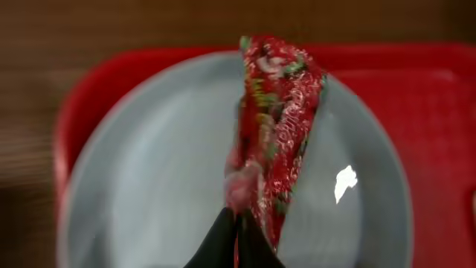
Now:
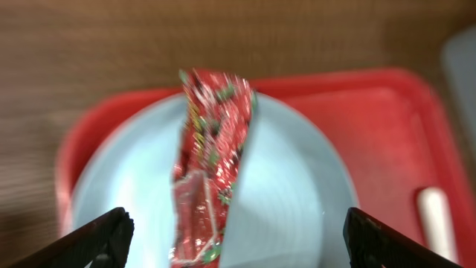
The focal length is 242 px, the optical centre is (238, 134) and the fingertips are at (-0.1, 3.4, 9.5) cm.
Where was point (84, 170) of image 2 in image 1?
[88, 141]
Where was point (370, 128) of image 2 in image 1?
[421, 115]
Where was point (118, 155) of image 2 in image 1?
[130, 124]
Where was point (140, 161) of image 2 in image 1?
[156, 133]
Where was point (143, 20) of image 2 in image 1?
out of view
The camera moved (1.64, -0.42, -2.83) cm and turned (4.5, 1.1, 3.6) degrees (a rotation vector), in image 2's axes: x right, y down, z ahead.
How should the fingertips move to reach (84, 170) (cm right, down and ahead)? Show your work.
In image 1: (88, 141)
Lens distortion: small
Corrected for the turn = (88, 141) rotated by (-4.5, -1.1, -3.6) degrees = (82, 170)
Shift in x = 82 − 84 = -2 px, too small to triangulate
Estimated depth ≈ 15.5 cm
Right of the camera = (x − centre x) × depth ÷ focal length = (84 − 238) × 15.5 ÷ 242 = -9.9 cm
Down from the camera = (y − centre y) × depth ÷ focal length = (170 − 134) × 15.5 ÷ 242 = 2.3 cm
Offset = (right, down, depth) − fingertips = (-9.9, 2.3, 15.5) − (-0.1, 3.4, 9.5) = (-9.8, -1.1, 6.0) cm
Between the fingers? no
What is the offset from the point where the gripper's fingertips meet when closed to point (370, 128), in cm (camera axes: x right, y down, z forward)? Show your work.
In image 1: (421, 115)
Lens distortion: small
Corrected for the turn = (421, 115) rotated by (-4.5, -1.1, -3.6) degrees = (412, 123)
Shift in x = 412 − 370 = 42 px
Pixels from centre = 412 − 238 = 174 px
Depth = (focal length × move right − pixels from centre × move ahead) ÷ shift = (242 × 1.64 − 174 × (-2.83)) ÷ 42 = (396.88 − (-492.42)) ÷ 42 = 889.3 ÷ 42 = 21.2 cm
Right of the camera = (x − centre x) × depth ÷ focal length = (370 − 238) × 21.2 ÷ 242 = 11.6 cm
Down from the camera = (y − centre y) × depth ÷ focal length = (128 − 134) × 21.2 ÷ 242 = -0.5 cm
Offset = (right, down, depth) − fingertips = (11.6, -0.5, 21.2) − (-0.1, 3.4, 9.5) = (11.7, -3.9, 11.7) cm
Between the fingers? no
